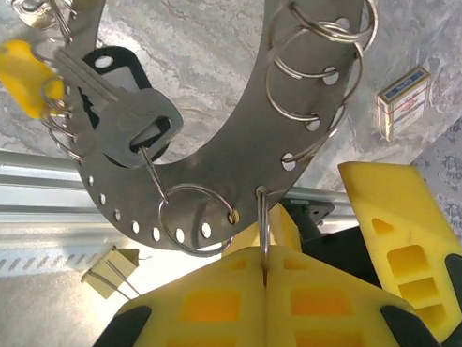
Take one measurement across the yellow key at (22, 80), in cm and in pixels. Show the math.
Real span ≈ 2.4 cm
Edges: (9, 92), (43, 62)
Span in pixels = √((43 − 9)² + (92 − 62)²) = 45 px
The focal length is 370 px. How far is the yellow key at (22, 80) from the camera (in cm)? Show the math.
Distance from the camera = focal length × real span ÷ span in pixels = 370 × 2.4 ÷ 45 = 19.7 cm
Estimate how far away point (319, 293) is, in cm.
7.0
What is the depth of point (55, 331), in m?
0.416
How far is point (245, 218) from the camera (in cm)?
11.3
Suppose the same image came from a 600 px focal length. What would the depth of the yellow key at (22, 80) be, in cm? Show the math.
Distance from the camera = focal length × real span ÷ span in pixels = 600 × 2.4 ÷ 45 = 32.0 cm
